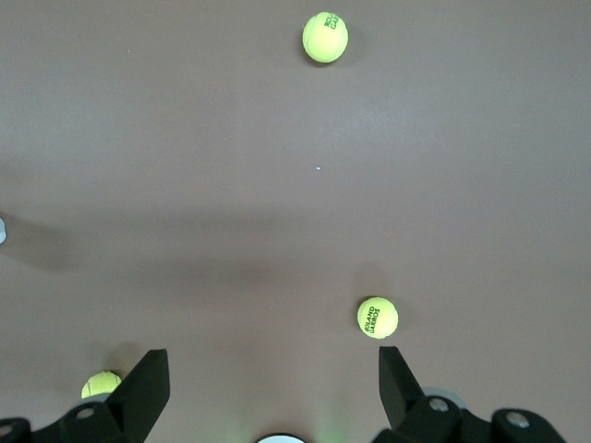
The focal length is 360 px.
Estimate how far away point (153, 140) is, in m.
0.60
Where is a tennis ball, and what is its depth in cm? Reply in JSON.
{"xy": [325, 37], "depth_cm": 51.6}
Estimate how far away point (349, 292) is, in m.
0.64
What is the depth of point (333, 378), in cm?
67.6
